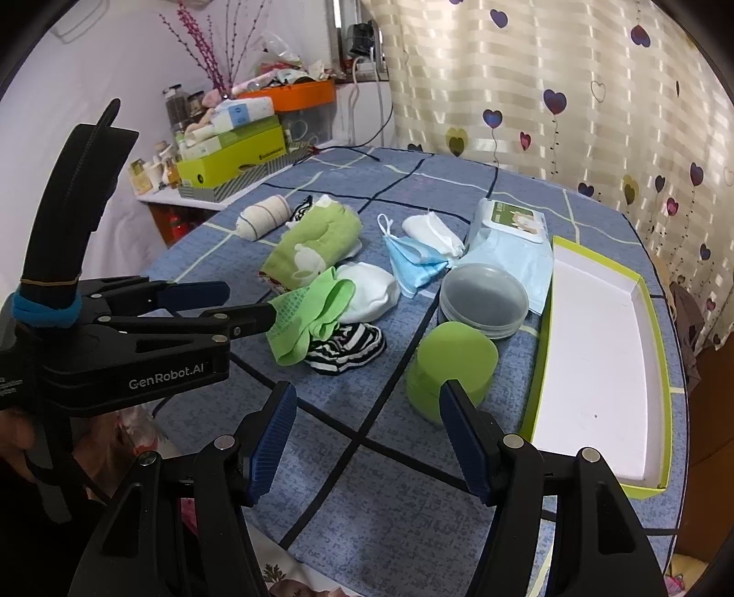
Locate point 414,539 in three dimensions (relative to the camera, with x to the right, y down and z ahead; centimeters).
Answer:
(3.1, 14.5, 13.5)

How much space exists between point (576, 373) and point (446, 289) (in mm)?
151

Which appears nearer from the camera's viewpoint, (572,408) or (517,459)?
(517,459)

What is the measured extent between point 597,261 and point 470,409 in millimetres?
337

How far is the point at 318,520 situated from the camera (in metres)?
0.15

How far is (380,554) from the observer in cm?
12.9

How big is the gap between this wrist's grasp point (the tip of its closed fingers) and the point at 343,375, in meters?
0.10

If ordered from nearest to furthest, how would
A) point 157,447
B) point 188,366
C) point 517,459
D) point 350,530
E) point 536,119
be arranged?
point 517,459 → point 188,366 → point 350,530 → point 157,447 → point 536,119

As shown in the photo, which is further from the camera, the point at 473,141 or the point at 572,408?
the point at 473,141

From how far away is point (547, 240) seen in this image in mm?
228

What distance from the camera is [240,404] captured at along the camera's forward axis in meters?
0.21

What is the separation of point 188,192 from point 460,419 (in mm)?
772

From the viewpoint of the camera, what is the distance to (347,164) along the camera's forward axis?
1.860 feet

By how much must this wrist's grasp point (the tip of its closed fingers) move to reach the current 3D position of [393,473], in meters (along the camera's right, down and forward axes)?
(0.017, 0.073, 0.040)

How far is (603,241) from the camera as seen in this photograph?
34.1 centimetres

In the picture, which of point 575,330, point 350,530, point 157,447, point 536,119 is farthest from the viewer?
point 536,119

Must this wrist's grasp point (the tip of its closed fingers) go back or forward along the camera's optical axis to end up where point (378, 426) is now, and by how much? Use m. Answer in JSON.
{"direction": "forward", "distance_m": 0.067}

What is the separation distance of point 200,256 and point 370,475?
37.6 cm

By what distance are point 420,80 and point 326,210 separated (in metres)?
0.55

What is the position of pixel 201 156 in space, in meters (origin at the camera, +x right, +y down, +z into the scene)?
(-0.380, -0.359, 0.497)

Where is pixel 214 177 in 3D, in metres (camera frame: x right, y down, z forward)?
(-0.352, -0.312, 0.533)

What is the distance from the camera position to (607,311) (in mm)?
246

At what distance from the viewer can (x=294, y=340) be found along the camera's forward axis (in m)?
0.23

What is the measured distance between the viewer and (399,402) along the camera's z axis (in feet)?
0.68

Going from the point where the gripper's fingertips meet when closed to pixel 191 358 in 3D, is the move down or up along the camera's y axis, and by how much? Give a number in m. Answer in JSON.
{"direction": "up", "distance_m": 0.018}

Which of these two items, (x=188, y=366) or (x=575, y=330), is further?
(x=575, y=330)

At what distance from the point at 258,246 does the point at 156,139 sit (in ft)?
3.21
